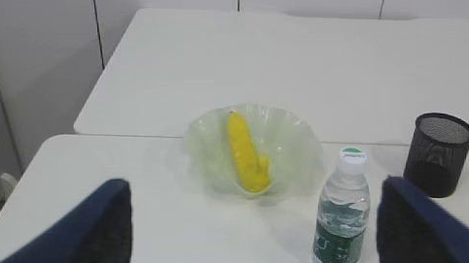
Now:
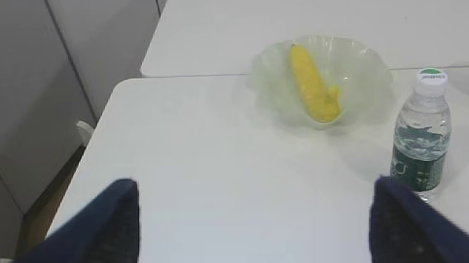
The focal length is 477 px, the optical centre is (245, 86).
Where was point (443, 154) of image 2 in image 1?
[362, 230]
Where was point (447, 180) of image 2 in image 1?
[366, 257]
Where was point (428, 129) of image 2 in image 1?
[350, 205]
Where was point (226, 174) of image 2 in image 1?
[150, 241]
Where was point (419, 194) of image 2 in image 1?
out of view
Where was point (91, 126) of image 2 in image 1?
[16, 179]
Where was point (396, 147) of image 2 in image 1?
[319, 222]
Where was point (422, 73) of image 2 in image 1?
[344, 151]
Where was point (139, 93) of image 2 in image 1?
[69, 151]
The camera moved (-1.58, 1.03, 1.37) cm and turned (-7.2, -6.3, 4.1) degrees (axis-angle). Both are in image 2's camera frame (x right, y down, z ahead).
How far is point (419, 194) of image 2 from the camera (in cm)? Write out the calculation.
In image 1: out of view, so can't triangulate
Estimated depth ≈ 57.8 cm
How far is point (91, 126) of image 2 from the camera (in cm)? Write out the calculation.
In image 1: (16, 179)
Lens distortion: small
Corrected for the turn = (16, 179) rotated by (7.2, 6.3, -4.1) degrees = (86, 129)
Disparity in x = 86 − 91 = -5 px, too small to triangulate
Estimated depth ≈ 178.1 cm
